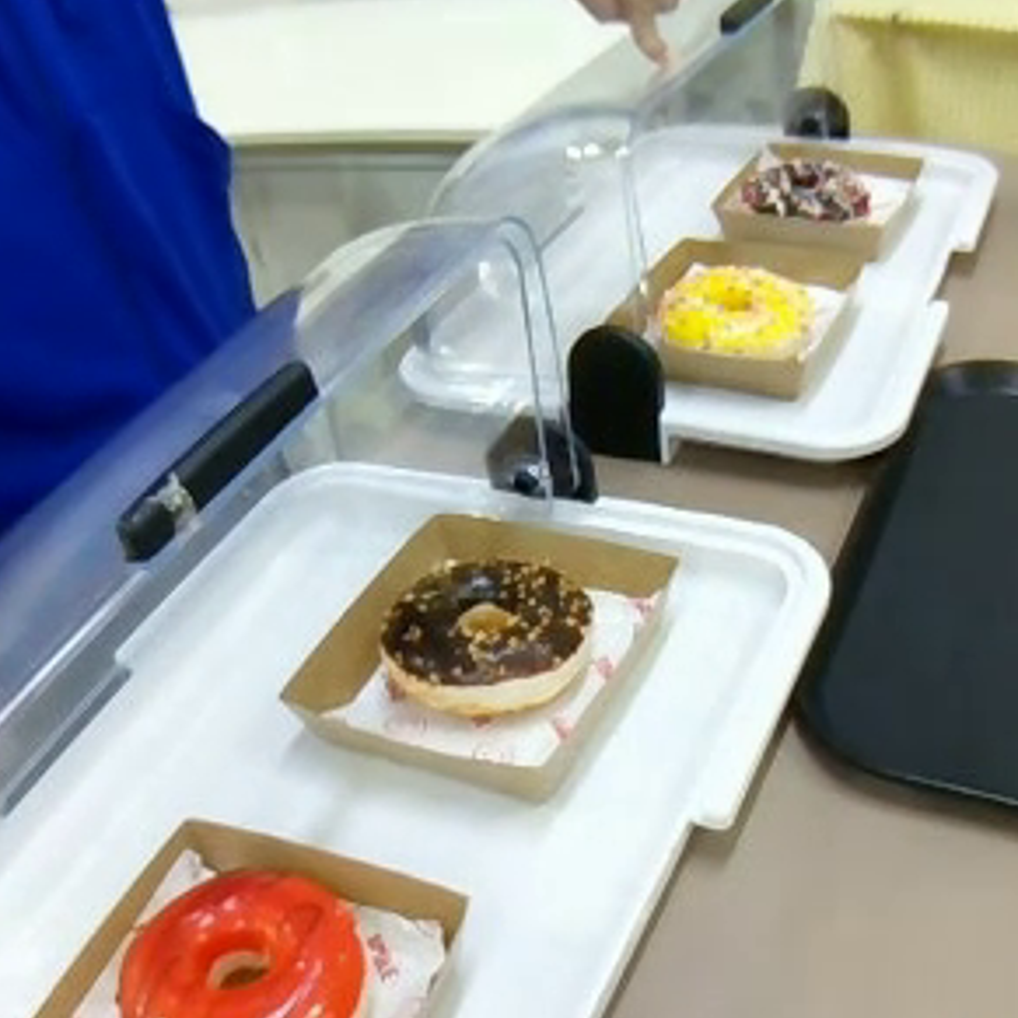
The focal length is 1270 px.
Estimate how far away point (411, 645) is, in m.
0.558
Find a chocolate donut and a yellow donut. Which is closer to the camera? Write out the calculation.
Chocolate donut: pixel (488, 638), depth: about 55.7 cm
Yellow donut: pixel (729, 313), depth: about 73.3 cm
Depths: 55.7 < 73.3
Closer: chocolate donut
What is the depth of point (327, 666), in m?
0.555
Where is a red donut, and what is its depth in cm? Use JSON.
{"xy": [246, 977], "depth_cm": 44.0}
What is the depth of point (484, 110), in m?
1.195
